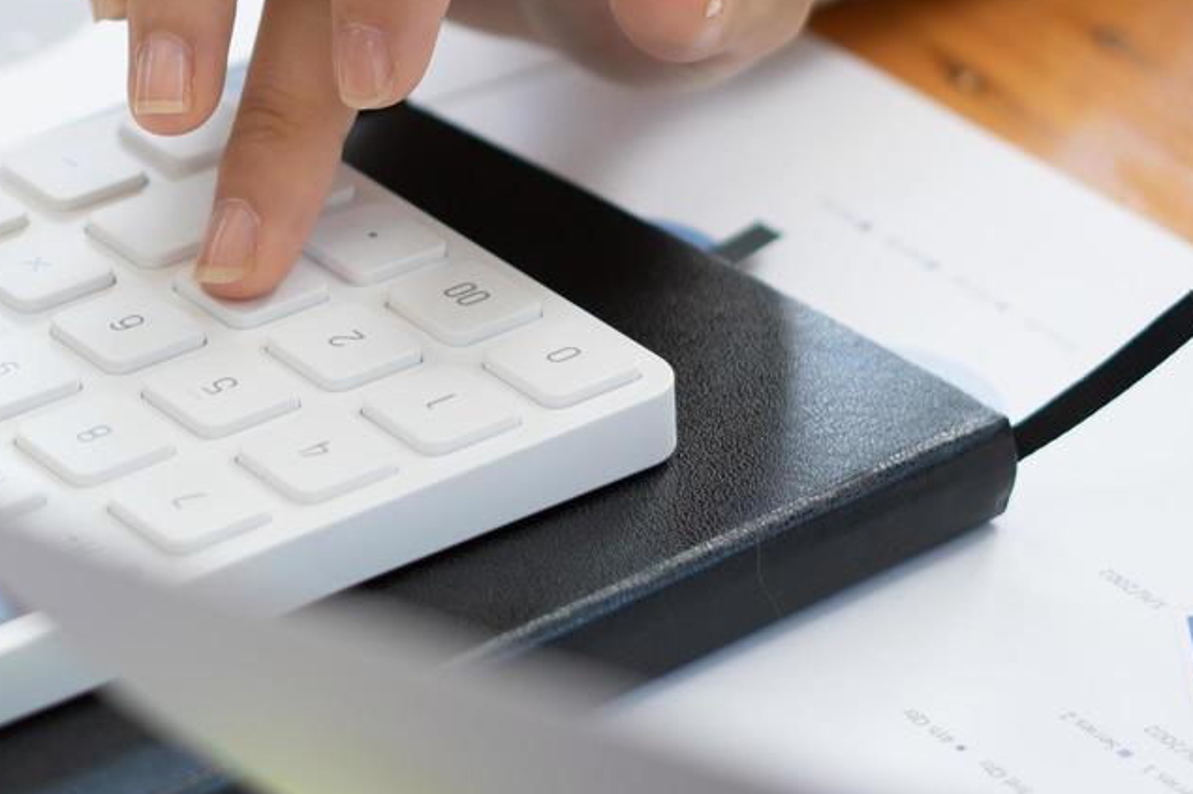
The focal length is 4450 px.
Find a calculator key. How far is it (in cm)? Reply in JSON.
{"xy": [562, 359], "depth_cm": 53.8}
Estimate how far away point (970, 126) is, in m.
0.639
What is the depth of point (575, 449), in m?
0.529
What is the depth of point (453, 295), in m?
0.552
